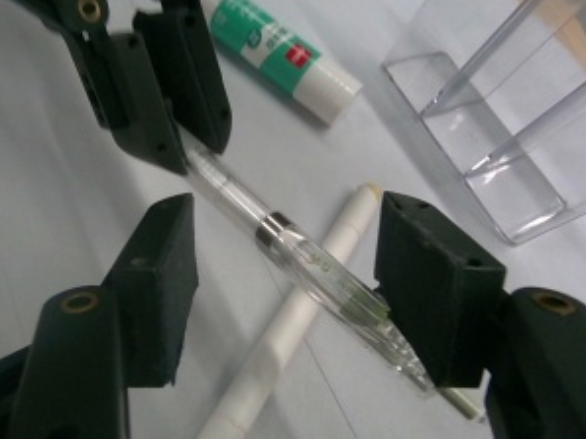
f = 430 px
- physical length of the green label located at x=248, y=30: 2.1 in
- the green label located at x=248, y=30 aperture needed: 0.9 in
- deeper object, the green label located at x=248, y=30 vs the white stick located at x=231, y=412: the green label
- the green-and-white glue stick located at x=288, y=60 depth estimate: 8.1 in
